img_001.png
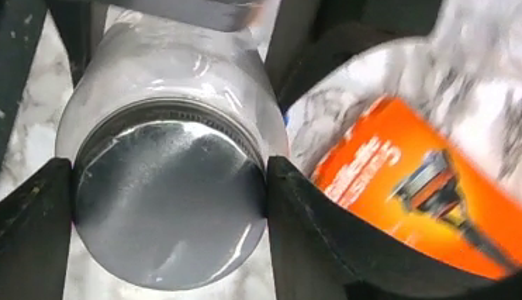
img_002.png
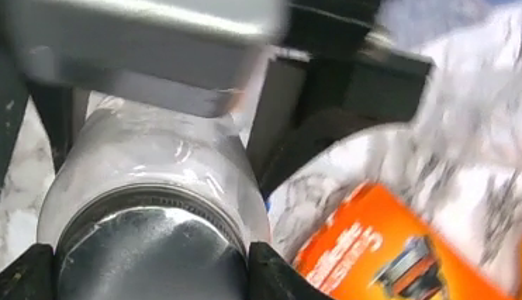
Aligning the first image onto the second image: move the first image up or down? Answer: down
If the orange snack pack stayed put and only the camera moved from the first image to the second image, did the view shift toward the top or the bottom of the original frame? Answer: the top
